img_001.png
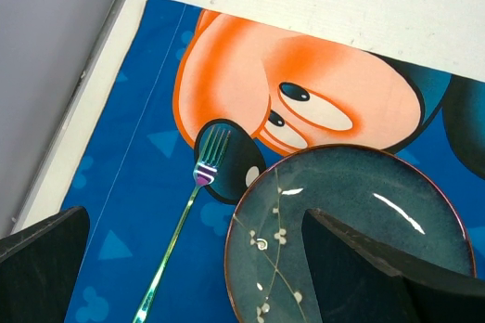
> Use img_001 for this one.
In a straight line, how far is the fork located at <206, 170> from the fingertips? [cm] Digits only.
22
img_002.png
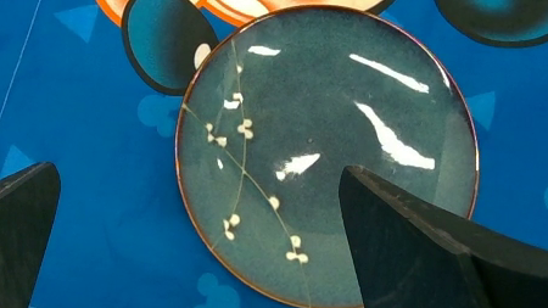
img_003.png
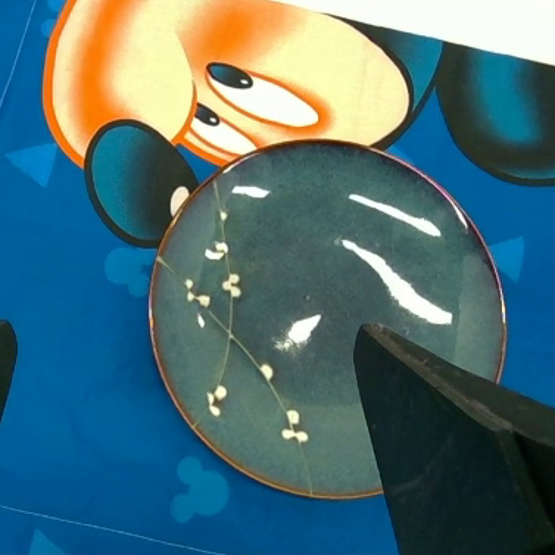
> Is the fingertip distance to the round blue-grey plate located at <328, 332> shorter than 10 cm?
no
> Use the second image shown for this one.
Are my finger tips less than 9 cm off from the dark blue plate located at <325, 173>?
no
